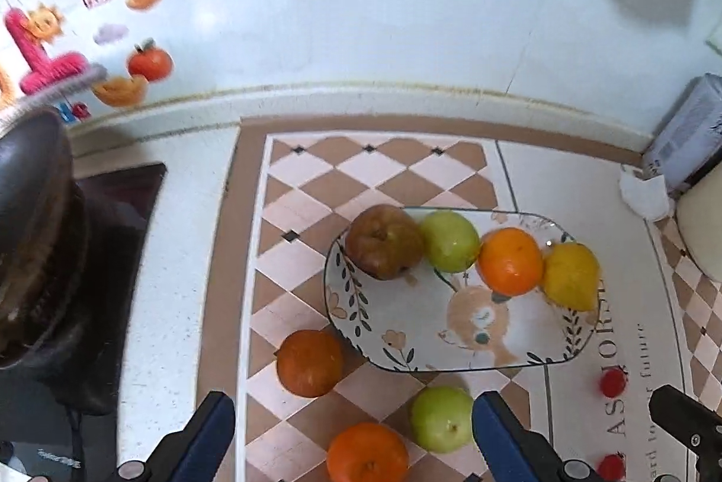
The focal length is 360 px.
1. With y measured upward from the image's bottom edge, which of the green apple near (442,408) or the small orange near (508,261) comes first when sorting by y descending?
The small orange.
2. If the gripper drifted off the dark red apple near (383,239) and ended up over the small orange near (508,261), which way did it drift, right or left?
Right.
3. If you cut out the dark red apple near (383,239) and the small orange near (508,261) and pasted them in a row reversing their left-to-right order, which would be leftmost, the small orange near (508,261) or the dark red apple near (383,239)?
The small orange.
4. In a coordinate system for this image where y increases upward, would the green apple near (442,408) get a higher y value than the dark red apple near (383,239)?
No.
